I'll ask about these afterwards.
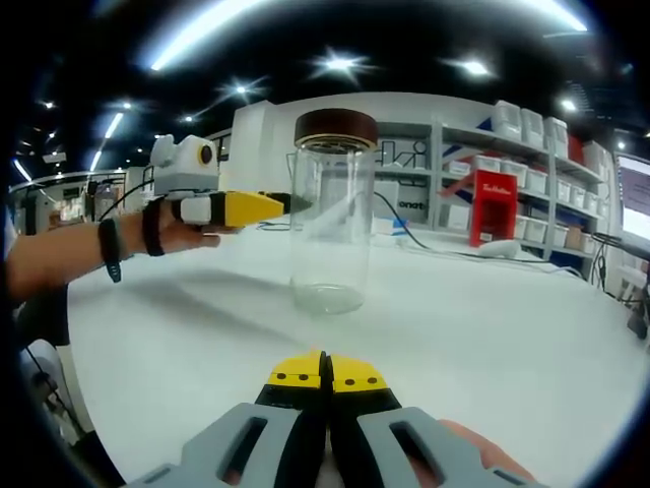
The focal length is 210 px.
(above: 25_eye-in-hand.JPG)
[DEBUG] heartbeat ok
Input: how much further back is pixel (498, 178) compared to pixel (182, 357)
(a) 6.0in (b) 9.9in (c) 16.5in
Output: (c)
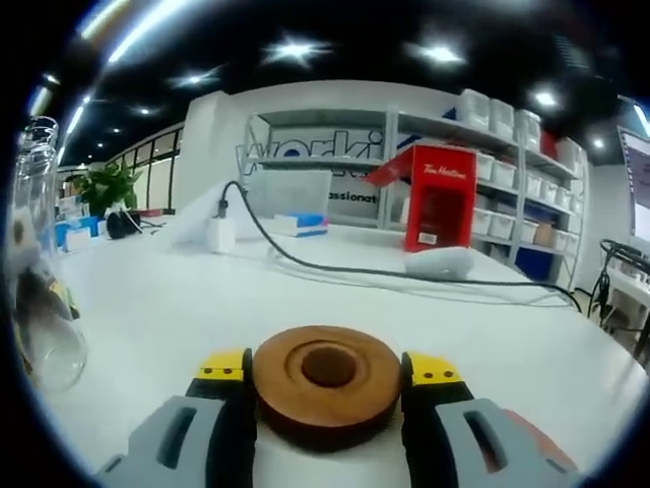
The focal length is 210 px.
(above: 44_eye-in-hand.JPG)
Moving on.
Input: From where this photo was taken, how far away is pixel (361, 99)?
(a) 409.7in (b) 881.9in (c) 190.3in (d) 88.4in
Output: (d)
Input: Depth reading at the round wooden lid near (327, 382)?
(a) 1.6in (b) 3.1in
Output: (b)
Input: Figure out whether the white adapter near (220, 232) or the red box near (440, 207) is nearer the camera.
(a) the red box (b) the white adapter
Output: (b)
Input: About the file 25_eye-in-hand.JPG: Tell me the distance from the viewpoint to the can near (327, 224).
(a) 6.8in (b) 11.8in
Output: (a)
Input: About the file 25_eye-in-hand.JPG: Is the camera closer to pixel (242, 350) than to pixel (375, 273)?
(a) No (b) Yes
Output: (b)
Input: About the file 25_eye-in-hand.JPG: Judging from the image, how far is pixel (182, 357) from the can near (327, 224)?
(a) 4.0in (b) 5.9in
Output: (b)
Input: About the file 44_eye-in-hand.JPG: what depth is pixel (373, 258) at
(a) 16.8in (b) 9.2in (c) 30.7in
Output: (a)
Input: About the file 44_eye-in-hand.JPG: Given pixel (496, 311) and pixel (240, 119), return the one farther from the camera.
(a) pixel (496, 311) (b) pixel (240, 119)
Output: (b)
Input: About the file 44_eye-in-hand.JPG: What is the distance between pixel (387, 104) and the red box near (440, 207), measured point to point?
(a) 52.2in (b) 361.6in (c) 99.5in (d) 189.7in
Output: (c)
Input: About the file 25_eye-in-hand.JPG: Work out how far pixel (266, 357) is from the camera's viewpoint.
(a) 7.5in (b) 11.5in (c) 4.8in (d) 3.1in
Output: (c)
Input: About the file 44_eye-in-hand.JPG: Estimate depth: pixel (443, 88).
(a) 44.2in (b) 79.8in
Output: (b)
